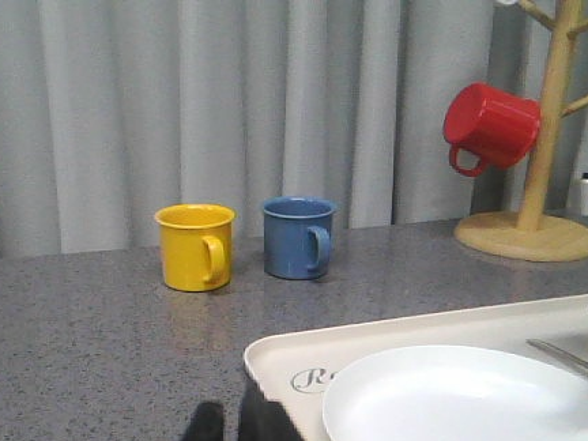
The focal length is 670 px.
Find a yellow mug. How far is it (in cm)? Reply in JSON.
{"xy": [195, 230], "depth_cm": 61.8}
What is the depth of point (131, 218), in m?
0.77
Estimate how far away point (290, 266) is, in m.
0.67
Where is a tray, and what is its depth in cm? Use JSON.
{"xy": [291, 366], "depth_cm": 50.2}
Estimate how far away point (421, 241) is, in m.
0.79
